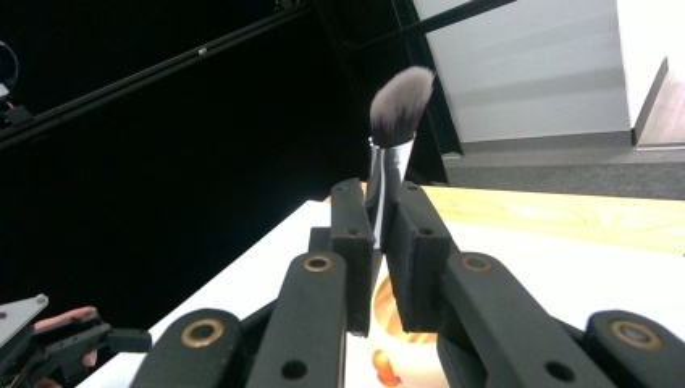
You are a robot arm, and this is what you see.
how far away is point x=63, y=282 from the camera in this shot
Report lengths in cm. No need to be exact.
94 cm
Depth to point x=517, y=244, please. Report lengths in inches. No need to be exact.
14 in
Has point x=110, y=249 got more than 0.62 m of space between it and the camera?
yes
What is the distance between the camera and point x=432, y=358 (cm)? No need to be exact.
18 cm
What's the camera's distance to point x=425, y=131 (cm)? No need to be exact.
138 cm
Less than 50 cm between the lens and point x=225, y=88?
no
